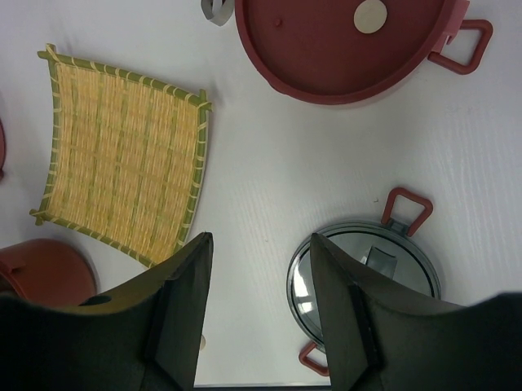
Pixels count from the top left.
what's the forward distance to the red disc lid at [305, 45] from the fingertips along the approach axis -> 149 millimetres
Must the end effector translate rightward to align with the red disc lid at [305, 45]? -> yes
